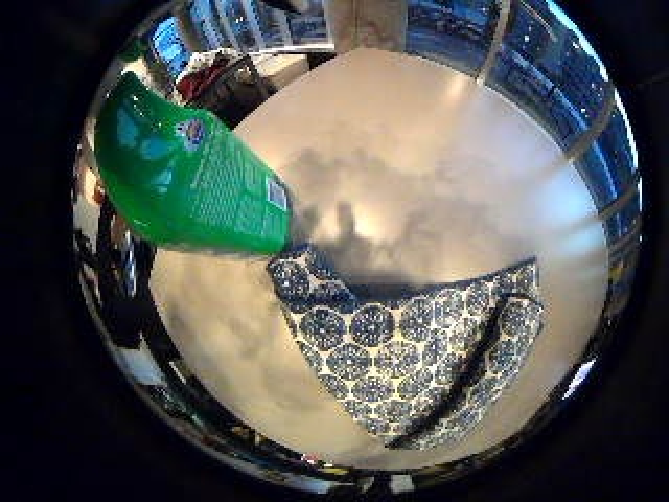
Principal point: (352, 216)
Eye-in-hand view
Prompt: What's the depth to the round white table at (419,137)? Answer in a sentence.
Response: It's about 0.216 m away.

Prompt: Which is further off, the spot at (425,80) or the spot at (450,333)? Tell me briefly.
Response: the spot at (425,80)

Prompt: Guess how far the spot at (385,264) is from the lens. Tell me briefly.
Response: About 0.158 m from the camera.

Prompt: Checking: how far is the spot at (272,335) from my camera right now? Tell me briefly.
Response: Looks like 0.134 m.

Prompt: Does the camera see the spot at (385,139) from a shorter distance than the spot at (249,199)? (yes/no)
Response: no

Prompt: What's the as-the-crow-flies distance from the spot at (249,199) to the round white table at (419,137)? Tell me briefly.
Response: About 0.232 m apart.

